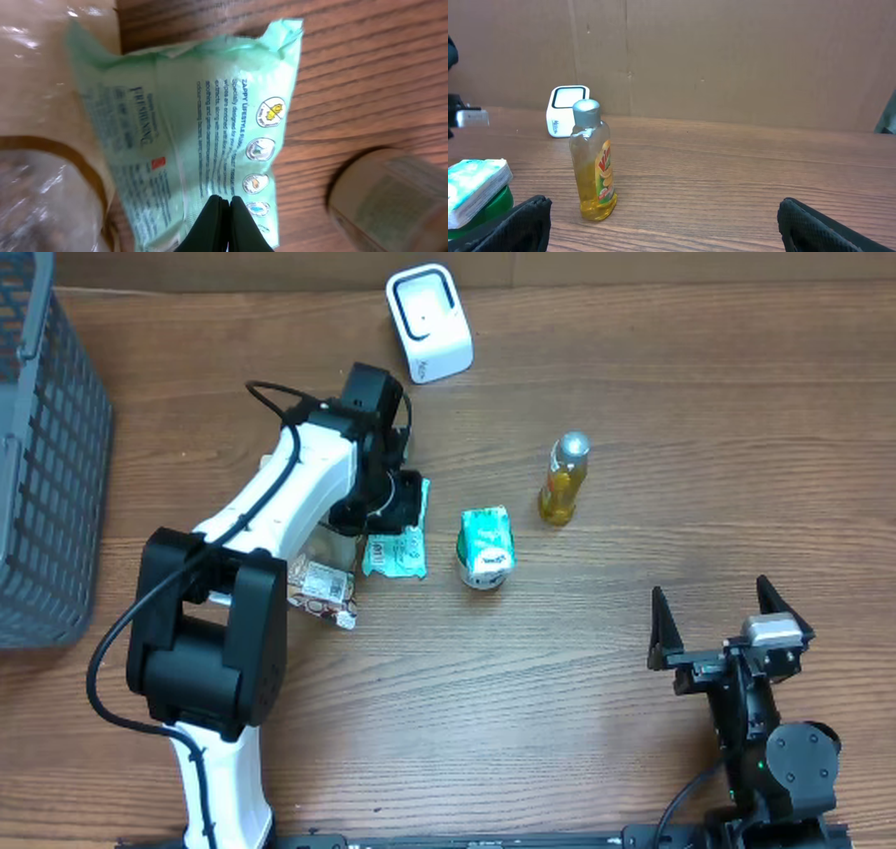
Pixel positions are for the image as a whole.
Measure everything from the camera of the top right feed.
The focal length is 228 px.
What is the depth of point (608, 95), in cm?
63.4
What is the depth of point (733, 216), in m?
0.330
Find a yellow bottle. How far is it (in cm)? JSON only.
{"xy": [593, 164], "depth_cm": 28.3}
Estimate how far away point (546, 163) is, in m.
0.432
